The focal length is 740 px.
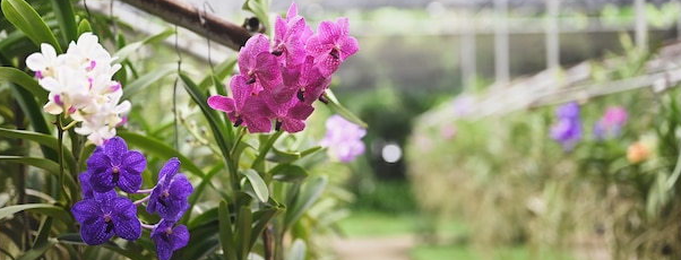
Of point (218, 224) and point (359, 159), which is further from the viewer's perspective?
point (359, 159)

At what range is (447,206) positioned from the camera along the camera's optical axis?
6.60 m

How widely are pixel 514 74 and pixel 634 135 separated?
704 cm

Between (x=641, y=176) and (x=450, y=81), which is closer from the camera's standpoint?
(x=641, y=176)

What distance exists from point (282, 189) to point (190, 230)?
11.4 inches

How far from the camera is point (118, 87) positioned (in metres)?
0.79

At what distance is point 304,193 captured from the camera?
133 centimetres

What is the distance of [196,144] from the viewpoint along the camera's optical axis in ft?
3.86

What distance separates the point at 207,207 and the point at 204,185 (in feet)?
0.56

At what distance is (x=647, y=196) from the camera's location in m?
2.27

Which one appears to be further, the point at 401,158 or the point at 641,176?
the point at 401,158

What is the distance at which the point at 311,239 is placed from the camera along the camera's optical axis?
2.54m

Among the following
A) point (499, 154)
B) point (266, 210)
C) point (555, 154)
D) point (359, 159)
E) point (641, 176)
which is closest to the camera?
point (266, 210)

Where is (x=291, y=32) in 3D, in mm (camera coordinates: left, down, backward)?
(55, -109, -825)

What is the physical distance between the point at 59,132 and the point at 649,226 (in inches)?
71.0

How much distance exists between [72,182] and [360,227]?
891 centimetres

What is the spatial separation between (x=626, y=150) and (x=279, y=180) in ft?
6.04

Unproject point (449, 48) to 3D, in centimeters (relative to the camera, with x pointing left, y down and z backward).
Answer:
(-166, -124, -1127)

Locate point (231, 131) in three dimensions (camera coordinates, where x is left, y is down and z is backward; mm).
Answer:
(153, 2, -1043)

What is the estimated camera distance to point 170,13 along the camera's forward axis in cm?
111

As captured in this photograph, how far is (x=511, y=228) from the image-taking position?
4.68 m

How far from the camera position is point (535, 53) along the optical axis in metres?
10.1

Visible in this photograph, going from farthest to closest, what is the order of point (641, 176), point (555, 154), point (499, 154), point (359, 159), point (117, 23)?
point (359, 159) → point (499, 154) → point (555, 154) → point (641, 176) → point (117, 23)
